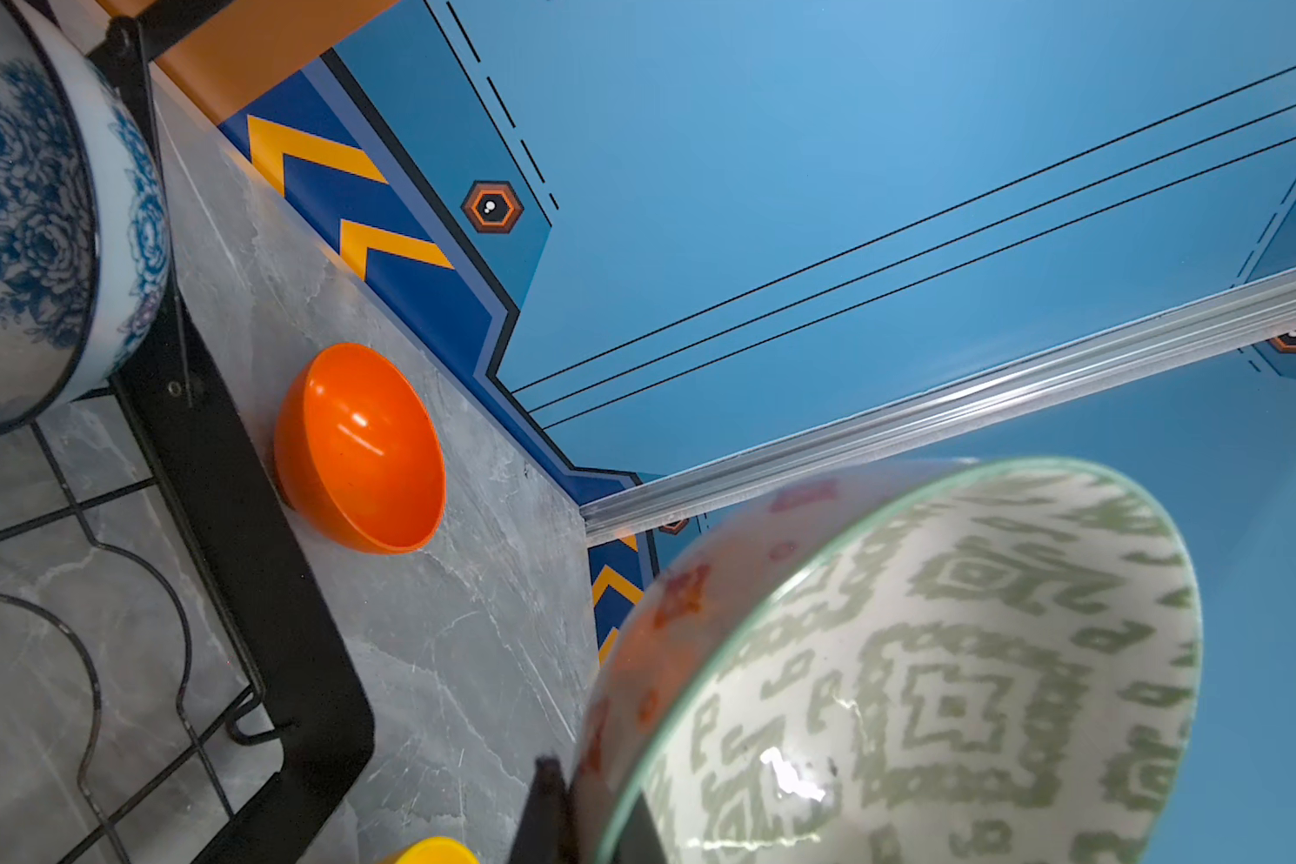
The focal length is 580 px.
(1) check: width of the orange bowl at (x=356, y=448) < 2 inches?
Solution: no
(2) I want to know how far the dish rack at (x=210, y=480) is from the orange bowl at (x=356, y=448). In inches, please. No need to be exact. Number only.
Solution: 5
